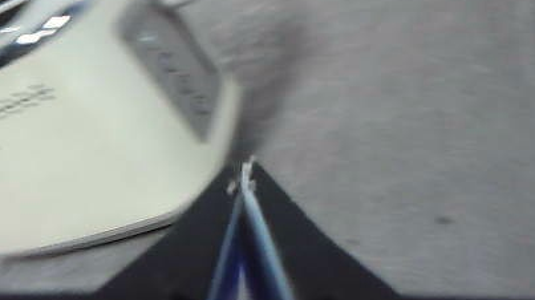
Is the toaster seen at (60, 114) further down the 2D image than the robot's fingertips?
No.

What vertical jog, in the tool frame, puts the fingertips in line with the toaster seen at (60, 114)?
It's 0.09 m down.

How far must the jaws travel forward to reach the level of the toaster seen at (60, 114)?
About 0.23 m, forward only.

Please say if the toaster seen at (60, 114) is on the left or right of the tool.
Left for the toaster seen at (60, 114).

